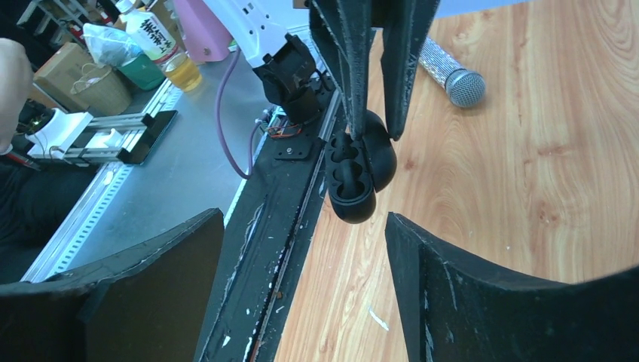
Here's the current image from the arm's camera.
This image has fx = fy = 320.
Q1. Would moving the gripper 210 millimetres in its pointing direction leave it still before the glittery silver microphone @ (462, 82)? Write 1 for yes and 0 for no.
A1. 1

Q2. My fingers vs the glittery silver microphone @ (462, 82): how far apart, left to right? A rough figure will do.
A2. Right: 20 centimetres

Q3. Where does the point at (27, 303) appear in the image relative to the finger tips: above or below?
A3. Below

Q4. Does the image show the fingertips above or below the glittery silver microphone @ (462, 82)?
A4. Below

